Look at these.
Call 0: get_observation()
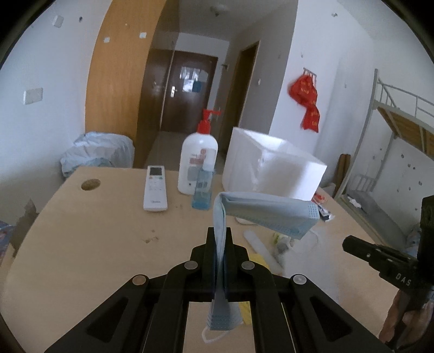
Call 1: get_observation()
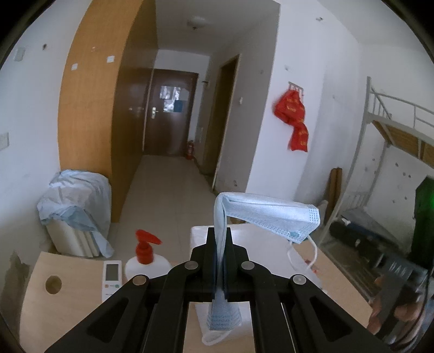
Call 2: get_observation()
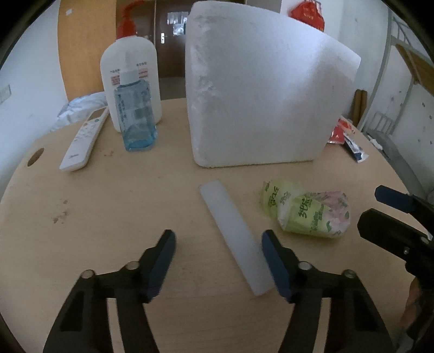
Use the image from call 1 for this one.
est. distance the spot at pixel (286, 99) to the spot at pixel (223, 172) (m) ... 1.201
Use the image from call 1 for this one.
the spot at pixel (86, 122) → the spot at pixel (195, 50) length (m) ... 3.023
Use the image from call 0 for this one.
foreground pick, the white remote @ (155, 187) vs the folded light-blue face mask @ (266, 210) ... folded light-blue face mask
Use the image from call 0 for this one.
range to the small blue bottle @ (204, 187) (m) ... 0.337
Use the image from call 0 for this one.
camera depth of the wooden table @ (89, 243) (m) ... 0.207
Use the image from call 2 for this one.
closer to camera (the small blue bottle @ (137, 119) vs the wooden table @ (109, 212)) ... wooden table
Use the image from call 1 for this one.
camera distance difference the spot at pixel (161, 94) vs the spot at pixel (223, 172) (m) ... 0.944
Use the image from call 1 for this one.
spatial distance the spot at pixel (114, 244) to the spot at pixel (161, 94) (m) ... 3.182
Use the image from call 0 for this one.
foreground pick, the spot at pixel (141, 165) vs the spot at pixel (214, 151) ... spot at pixel (214, 151)
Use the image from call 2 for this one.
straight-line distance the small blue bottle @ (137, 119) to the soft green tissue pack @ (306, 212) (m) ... 0.200
